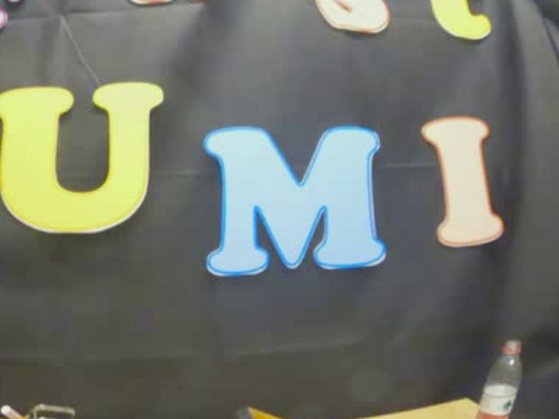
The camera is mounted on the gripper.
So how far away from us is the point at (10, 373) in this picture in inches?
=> Depth: 30.3in.
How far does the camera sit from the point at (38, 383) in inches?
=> The depth is 30.9in.
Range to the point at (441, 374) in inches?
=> The depth is 39.6in.
